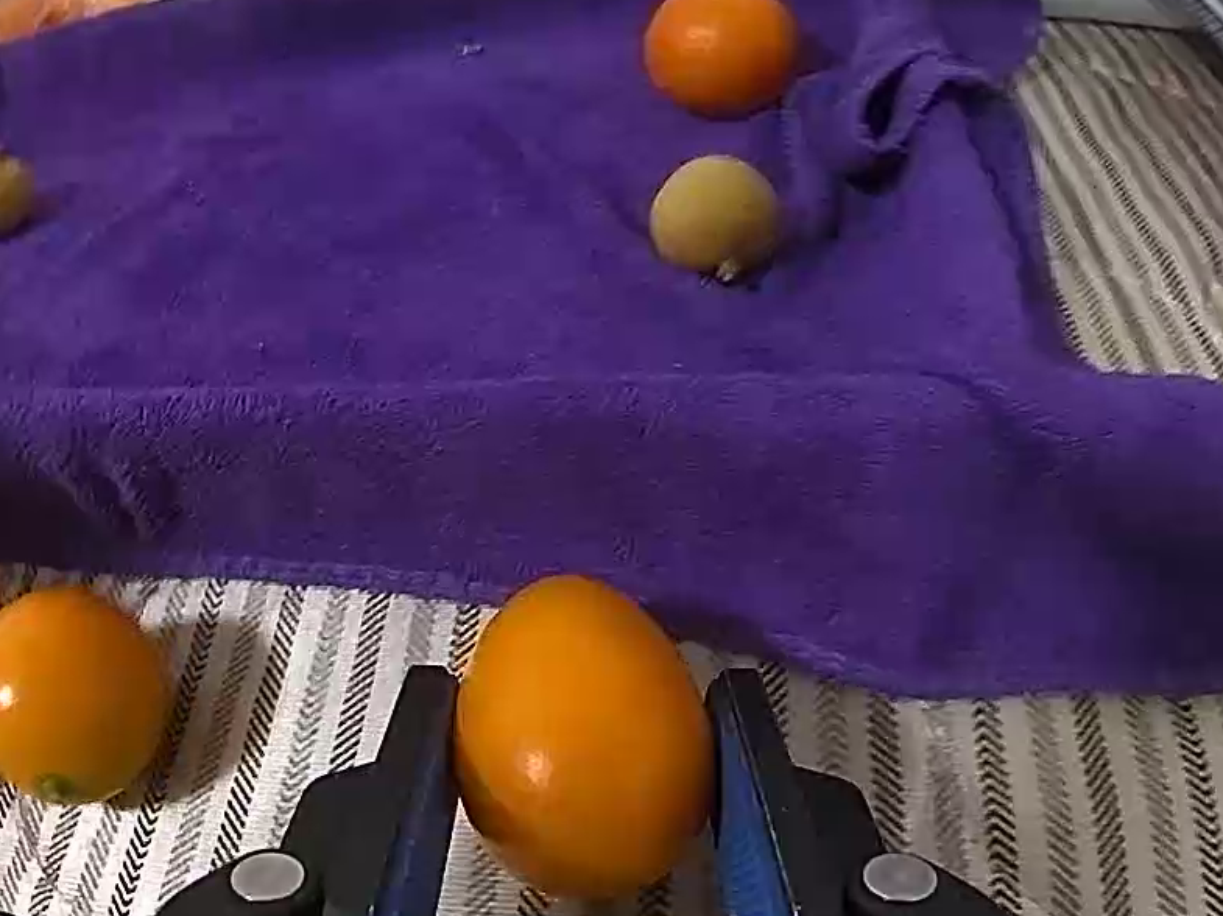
Q1. Teleop here, how wide is the oval orange fruit seen at (583, 739) so I can set the jaws? Answer in cm. Return JSON.
A1. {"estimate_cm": 3}

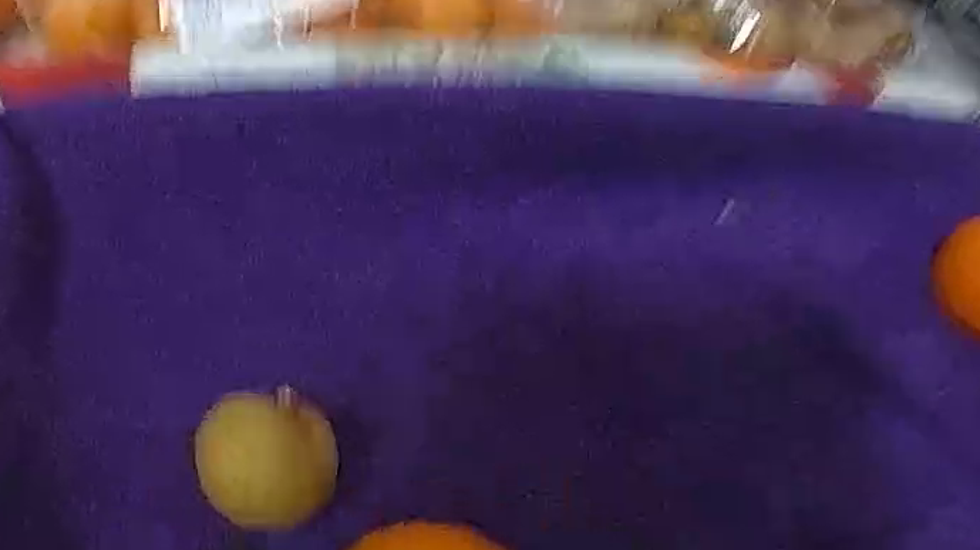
Q2. Teleop here, how wide is the yellow-green fruit seen at (268, 459) so I can set the jaws? Answer in cm. Return JSON.
A2. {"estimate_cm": 3}

